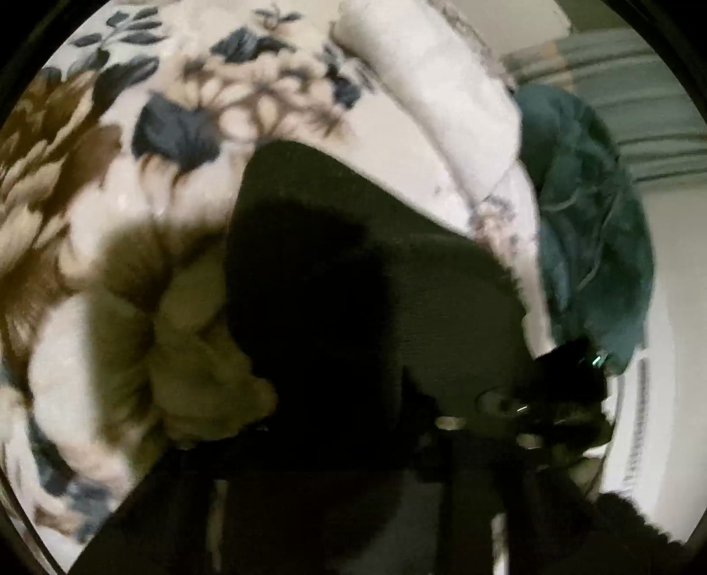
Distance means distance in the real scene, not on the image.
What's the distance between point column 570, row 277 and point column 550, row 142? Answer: 32.2 cm
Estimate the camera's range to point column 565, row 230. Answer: 47.7 cm
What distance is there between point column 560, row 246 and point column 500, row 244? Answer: 31.6 cm
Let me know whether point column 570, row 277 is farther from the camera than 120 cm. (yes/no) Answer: no
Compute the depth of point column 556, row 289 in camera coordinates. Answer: 48.1 cm
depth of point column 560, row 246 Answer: 47.9 cm
